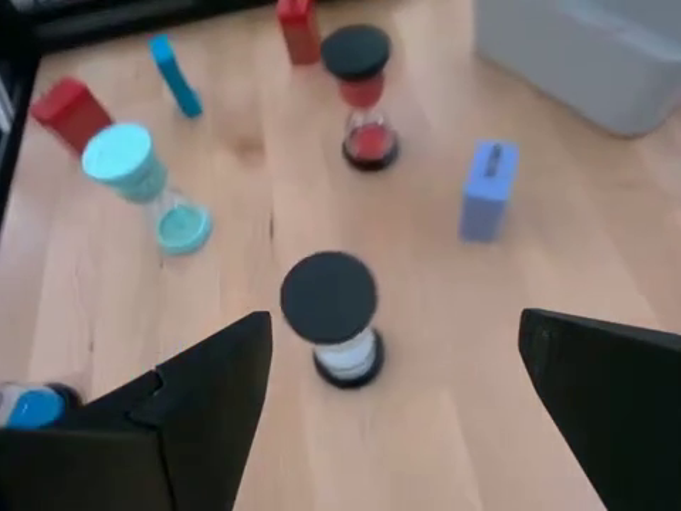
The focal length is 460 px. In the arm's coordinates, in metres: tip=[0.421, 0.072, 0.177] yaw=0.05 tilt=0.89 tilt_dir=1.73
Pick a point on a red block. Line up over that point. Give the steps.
Red block: at (68, 111)
Going straight down, the gripper lands at: (419, 445)
Error right in the picture ~ -0.270 m
Error up in the picture ~ 0.251 m
Picture right, in the arm's axes = (cos(yaw), sin(yaw)) = (cos(0.05), sin(0.05)) = (0.999, 0.050)
Picture up, in the arm's axes = (-sin(yaw), cos(yaw)) = (-0.050, 0.999)
Move = error right * picture right + error up * picture up = -0.270 * (0.999, 0.050) + 0.251 * (-0.050, 0.999) = (-0.282, 0.237) m
New position = tip + move = (0.421, 0.072) + (-0.282, 0.237) = (0.139, 0.309) m
Length of the move = sqrt((-0.282)**2 + 0.237**2) = 0.368 m
Already lined up (within 0.02 m)? 0.368 >= 0.02, so no
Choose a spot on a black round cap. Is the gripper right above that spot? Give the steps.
Black round cap: at (327, 286)
Going straight down, the gripper lands at: (419, 445)
Error right in the picture ~ -0.038 m
Error up in the picture ~ 0.058 m
Picture right, in the arm's axes = (cos(yaw), sin(yaw)) = (cos(0.05), sin(0.05)) = (0.999, 0.050)
Picture up, in the arm's axes = (-sin(yaw), cos(yaw)) = (-0.050, 0.999)
Move = error right * picture right + error up * picture up = -0.038 * (0.999, 0.050) + 0.058 * (-0.050, 0.999) = (-0.041, 0.056) m
New position = tip + move = (0.421, 0.072) + (-0.041, 0.056) = (0.380, 0.128) m
Length of the move = sqrt((-0.041)**2 + 0.056**2) = 0.069 m
Lined up (within 0.02 m)? 0.069 >= 0.02, so no
